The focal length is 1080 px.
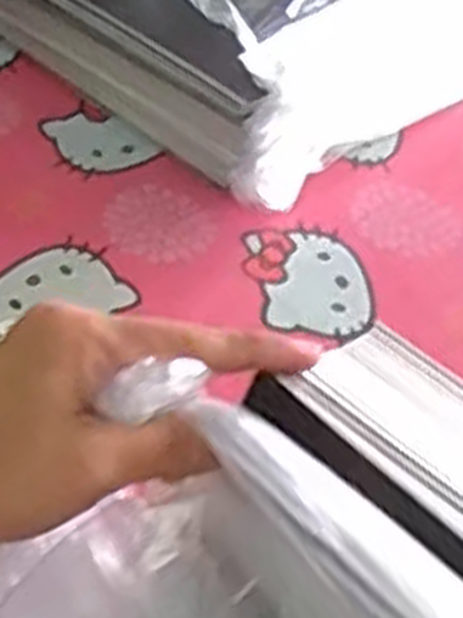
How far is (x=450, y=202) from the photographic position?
2.277ft

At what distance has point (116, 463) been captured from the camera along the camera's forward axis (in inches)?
12.76

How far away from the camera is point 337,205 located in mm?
676

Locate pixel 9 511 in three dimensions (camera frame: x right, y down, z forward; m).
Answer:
(-0.065, 0.059, 0.320)

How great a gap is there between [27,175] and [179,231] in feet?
0.343

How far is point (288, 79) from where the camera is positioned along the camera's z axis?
0.633 metres

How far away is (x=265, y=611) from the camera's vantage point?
0.320m

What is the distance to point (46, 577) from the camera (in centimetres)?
34.6

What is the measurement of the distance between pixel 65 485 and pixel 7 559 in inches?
2.05

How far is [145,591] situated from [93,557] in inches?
0.83

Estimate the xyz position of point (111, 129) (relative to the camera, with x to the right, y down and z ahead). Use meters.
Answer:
(-0.079, -0.118, 0.701)

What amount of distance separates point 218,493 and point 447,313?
313 mm

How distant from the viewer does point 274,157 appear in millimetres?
641

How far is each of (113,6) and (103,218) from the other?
0.492ft

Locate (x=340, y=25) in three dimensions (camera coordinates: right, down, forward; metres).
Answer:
(0.072, -0.186, 0.699)

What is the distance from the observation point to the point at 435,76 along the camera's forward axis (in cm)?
76.0

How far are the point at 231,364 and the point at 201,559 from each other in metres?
0.059

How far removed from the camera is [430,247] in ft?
2.182
